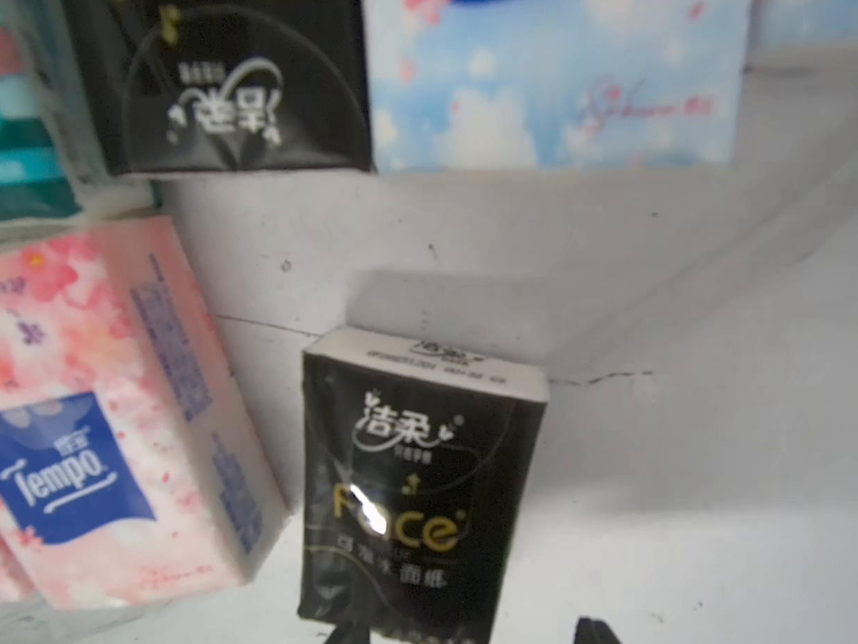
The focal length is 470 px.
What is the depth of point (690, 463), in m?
0.11
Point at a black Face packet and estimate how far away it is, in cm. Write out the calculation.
Position in the image: (422, 416)
Endpoints: (306, 466), (516, 516)
Apparent size = √((516 - 306)² + (516 - 466)²) = 216 px
Physical size ≈ 4.2 cm
Depth = focal length × physical size / apparent size = 470 × 4.2 / 216 = 9.1 cm
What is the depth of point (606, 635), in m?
0.09
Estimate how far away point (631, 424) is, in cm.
10.9
